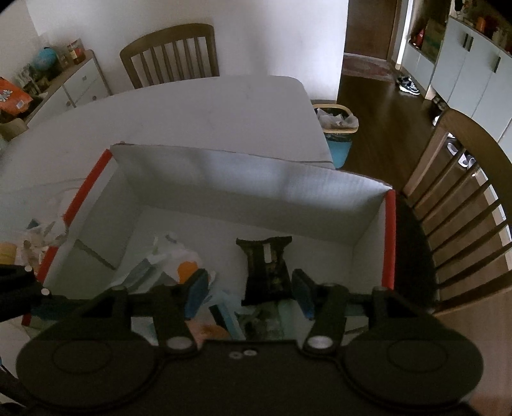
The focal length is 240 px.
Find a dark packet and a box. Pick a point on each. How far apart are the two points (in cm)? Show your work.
Dark packet: at (267, 269), depth: about 21.8 cm
Box: at (256, 186), depth: about 21.5 cm
Gap in the image plane: about 7.7 cm
Depth gap = 21.8 - 21.5 = 0.3 cm
Straight-line distance = sqrt(gap in the image plane^2 + depth gap^2) = sqrt(7.7^2 + 0.3^2) = 7.7 cm
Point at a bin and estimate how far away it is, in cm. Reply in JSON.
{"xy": [336, 122], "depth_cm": 106.7}
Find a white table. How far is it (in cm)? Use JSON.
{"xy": [192, 112], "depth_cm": 41.6}
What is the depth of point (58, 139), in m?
0.458
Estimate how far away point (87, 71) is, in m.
0.851
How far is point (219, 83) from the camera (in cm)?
46.7
